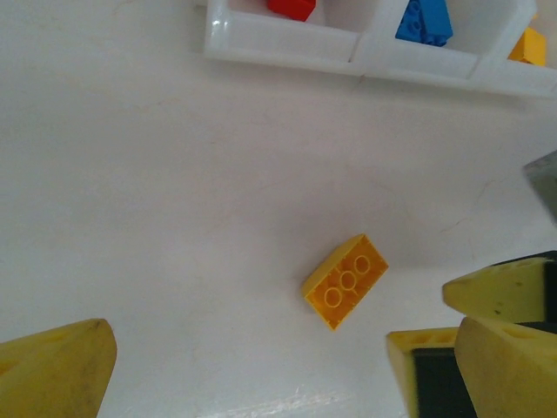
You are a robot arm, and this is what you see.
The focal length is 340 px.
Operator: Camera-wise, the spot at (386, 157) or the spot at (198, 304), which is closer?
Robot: the spot at (198, 304)
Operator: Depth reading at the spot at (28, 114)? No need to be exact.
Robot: 193 mm
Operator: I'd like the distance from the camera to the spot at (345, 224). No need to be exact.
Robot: 263 mm
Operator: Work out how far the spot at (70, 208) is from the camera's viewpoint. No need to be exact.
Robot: 195 mm
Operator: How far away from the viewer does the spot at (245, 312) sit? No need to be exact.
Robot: 224 mm
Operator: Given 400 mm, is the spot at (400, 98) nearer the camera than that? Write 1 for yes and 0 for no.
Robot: 1
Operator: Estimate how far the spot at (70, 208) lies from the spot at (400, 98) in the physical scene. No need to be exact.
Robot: 271 mm
